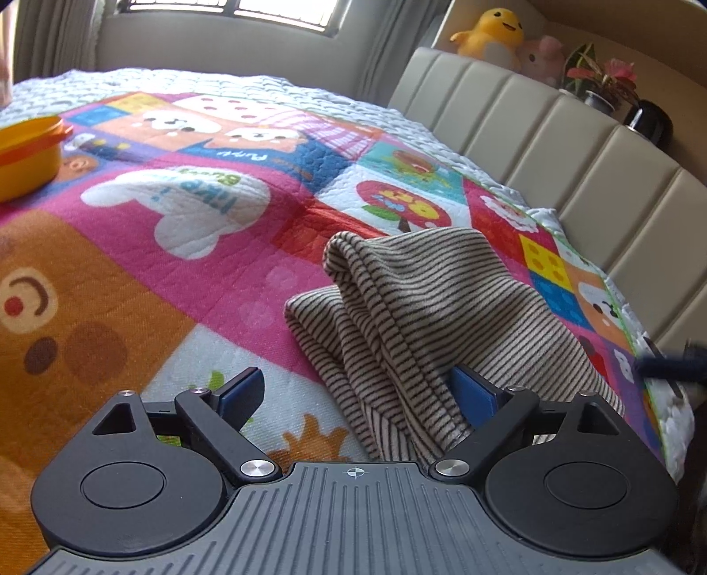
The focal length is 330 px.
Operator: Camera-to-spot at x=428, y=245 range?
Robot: Around 7.2 inches.
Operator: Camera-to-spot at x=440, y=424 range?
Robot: Around 5.2 inches.
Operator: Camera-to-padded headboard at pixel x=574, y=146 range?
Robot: Around 24.2 inches.
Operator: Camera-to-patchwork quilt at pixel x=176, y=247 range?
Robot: Around 8.1 inches.
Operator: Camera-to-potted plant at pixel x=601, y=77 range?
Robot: Around 24.4 inches.
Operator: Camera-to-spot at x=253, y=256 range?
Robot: Around 9.4 inches.
